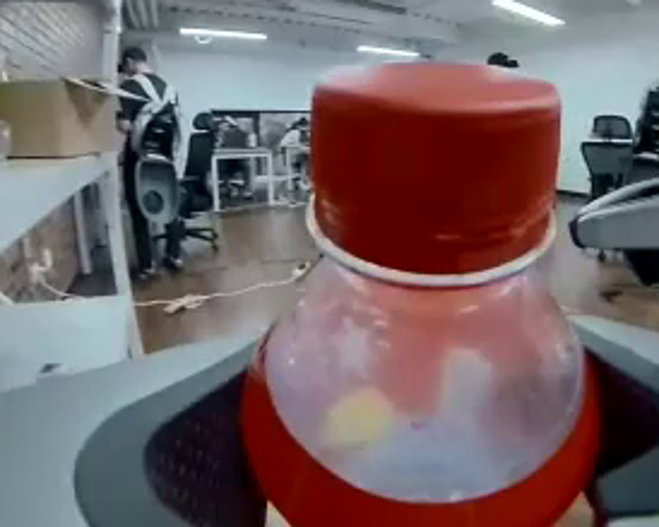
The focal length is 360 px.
By my estimate, the point at [614, 44] is 290cm from the camera.
Relative to the camera, the point at [135, 342] sits at a depth of 118cm.
Of the point at [236, 227] and the point at [99, 191], the camera is farther from the point at [236, 227].
The distance between the lens and the point at [258, 294] is 251cm.
Relative to the camera, the point at [285, 220] sits at a depth of 419cm.
